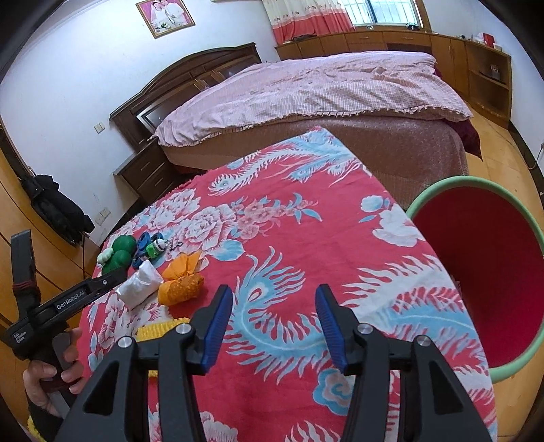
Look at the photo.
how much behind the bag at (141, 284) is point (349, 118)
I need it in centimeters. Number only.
33.0
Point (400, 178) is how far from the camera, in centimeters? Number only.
55.0
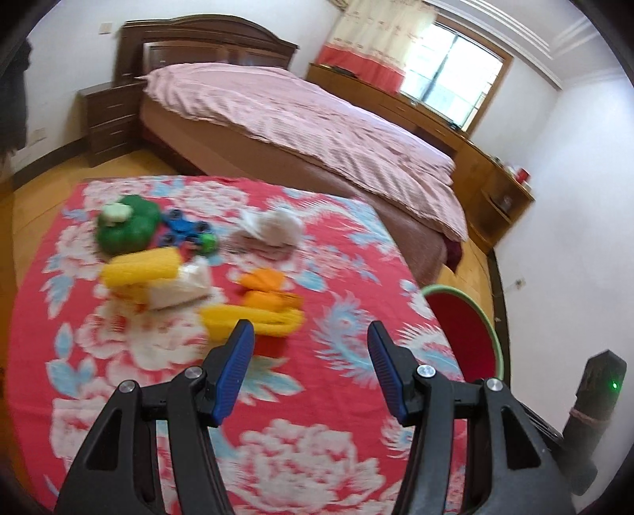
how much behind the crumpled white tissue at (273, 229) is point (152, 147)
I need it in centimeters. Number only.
92.2
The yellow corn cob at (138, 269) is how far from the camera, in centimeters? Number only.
16.5
